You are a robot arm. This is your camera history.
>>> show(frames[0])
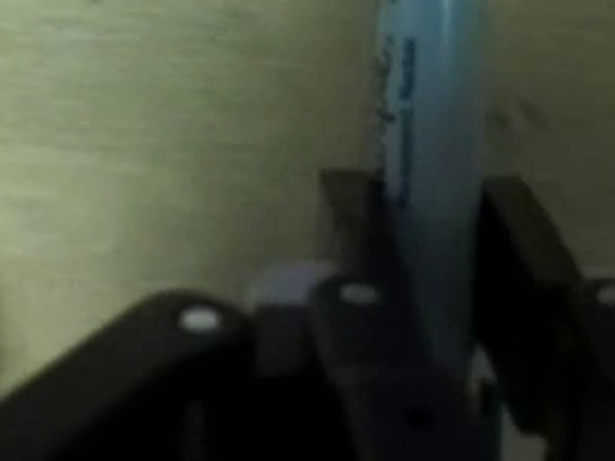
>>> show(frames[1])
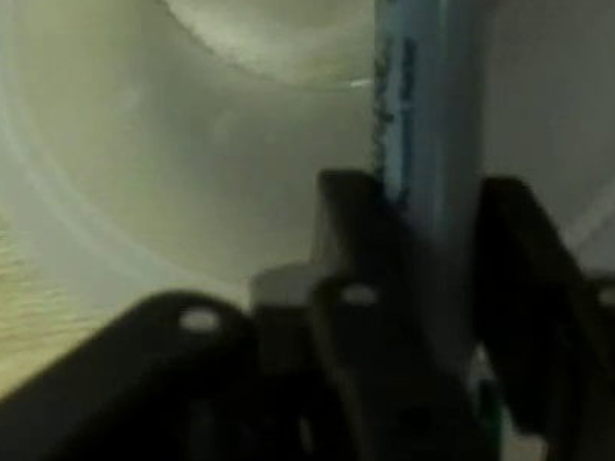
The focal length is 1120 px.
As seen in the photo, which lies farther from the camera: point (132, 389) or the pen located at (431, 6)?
Measured from the camera, the farther of point (132, 389) and the pen located at (431, 6) is the pen located at (431, 6).
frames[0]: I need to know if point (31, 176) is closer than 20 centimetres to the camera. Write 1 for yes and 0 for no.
0
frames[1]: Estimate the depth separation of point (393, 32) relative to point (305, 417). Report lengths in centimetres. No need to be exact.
Behind point (305, 417), at a greater camera distance, sits point (393, 32), by 3 centimetres.
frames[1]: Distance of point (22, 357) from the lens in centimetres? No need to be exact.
Along the camera's viewing axis, point (22, 357) is 32 centimetres out.
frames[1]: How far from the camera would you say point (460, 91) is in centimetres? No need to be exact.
Seen from the camera, point (460, 91) lies at a depth of 16 centimetres.
